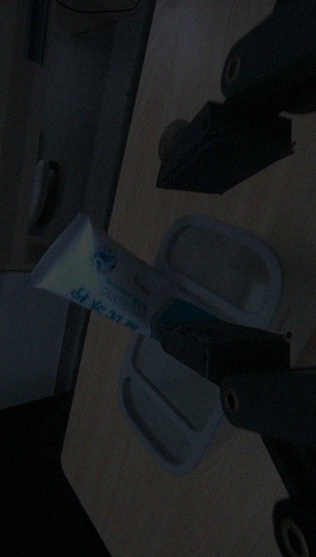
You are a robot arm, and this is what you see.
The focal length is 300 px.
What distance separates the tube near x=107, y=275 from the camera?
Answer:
about 139 millimeters
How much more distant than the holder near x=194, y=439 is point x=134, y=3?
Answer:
about 1032 millimeters
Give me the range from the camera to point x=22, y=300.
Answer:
about 1302 millimeters
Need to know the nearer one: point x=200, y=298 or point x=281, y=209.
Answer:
point x=200, y=298
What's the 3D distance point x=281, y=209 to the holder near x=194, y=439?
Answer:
about 184 millimeters
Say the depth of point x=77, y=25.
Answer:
about 1445 millimeters
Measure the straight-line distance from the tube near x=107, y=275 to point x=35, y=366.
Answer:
about 1497 millimeters
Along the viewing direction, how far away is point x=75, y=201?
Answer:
about 1562 millimeters
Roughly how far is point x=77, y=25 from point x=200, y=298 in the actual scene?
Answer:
about 1832 millimeters
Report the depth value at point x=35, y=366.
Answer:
about 1450 millimeters
